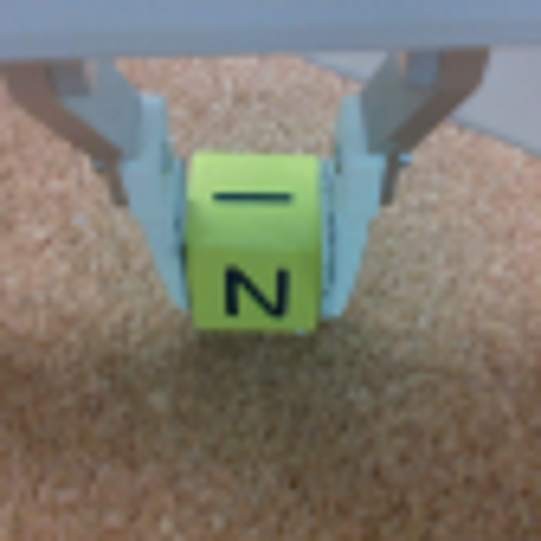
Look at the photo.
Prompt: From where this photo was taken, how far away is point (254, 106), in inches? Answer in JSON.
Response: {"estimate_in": 10.1}

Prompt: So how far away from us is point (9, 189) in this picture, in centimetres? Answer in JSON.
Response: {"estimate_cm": 22.1}

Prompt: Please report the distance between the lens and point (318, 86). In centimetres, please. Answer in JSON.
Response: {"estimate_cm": 26.7}

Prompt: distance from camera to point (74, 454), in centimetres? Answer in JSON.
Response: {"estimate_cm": 16.8}

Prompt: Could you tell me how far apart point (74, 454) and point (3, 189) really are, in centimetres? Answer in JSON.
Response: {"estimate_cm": 9.7}

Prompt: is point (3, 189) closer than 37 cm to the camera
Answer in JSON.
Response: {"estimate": true}

